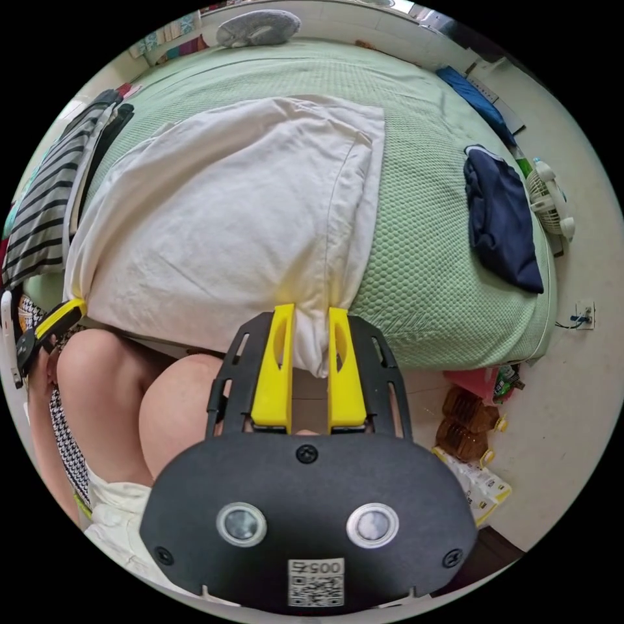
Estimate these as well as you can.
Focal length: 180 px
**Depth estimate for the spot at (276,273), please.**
Looks like 14 centimetres.

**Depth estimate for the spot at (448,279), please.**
Looks like 17 centimetres.

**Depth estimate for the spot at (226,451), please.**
Looks like 4 centimetres.

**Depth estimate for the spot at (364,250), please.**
Looks like 15 centimetres.

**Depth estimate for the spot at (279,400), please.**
Looks like 7 centimetres.

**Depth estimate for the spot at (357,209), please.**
Looks like 14 centimetres.

